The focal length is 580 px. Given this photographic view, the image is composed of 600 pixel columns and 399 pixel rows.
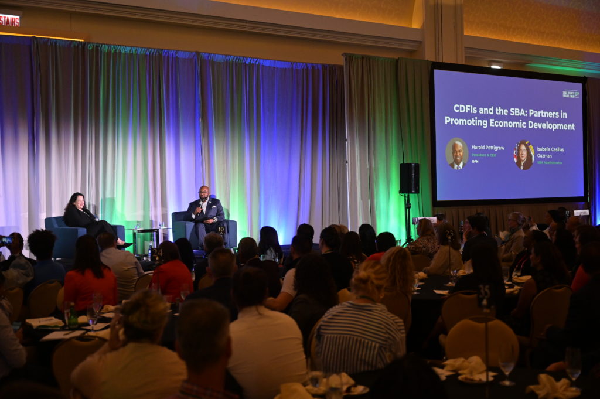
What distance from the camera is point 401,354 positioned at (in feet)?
8.52

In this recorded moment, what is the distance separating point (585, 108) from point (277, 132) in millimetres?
7446

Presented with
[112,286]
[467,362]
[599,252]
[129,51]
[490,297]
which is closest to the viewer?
[490,297]

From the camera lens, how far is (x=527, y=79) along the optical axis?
40.8 ft

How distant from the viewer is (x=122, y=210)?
9.30m

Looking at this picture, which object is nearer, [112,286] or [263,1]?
[112,286]

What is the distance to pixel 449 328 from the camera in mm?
3965

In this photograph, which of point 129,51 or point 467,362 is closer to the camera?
point 467,362

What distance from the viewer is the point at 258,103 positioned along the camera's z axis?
10.3 meters

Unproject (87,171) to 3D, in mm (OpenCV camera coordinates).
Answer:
(-3282, -433, 8984)

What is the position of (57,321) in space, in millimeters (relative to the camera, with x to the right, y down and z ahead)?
(-1545, 777, 3717)

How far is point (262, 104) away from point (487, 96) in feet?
15.7

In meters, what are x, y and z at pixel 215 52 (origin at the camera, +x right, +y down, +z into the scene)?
(-1.45, -2.53, 10.02)

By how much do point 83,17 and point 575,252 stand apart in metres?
7.65

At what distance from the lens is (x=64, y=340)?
115 inches

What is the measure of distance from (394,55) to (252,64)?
3097mm

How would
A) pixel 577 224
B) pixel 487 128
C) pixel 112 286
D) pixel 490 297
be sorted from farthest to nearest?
1. pixel 487 128
2. pixel 577 224
3. pixel 112 286
4. pixel 490 297

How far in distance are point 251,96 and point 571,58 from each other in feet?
25.9

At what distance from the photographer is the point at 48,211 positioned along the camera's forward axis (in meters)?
8.77

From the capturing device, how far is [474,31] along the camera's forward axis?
1245 centimetres

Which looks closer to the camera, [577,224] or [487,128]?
[577,224]

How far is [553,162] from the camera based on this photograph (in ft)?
41.8

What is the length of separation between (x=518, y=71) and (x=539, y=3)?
2.03m
